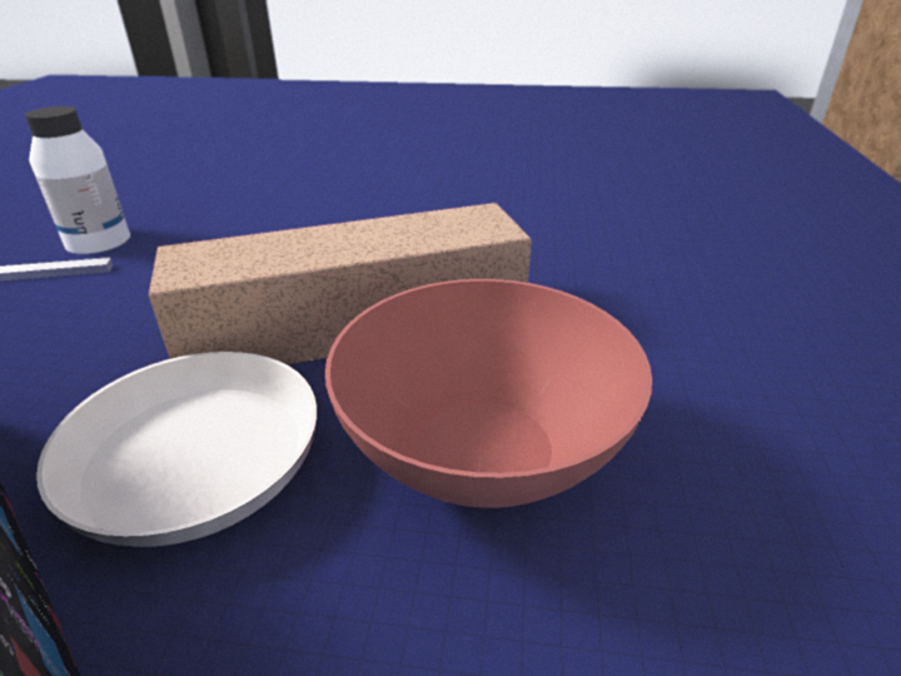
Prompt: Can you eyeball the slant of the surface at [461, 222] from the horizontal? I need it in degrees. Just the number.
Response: 0

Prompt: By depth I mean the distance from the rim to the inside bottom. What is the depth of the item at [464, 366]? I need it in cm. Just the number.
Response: 5

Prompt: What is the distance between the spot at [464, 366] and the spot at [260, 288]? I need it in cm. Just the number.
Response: 11

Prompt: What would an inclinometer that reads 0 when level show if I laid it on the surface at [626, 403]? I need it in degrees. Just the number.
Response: 64

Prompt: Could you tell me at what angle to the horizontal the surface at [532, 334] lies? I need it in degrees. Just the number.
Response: 58

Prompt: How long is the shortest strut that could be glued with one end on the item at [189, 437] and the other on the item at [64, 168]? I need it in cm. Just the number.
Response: 20

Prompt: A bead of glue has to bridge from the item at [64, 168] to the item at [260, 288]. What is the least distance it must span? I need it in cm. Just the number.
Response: 14

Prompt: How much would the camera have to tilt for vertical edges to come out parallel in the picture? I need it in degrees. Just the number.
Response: 35

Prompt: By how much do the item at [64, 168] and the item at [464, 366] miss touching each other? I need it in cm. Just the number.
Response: 28

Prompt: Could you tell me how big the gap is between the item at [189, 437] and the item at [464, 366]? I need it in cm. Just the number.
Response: 2

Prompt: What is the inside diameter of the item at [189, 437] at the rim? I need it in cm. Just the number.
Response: 11

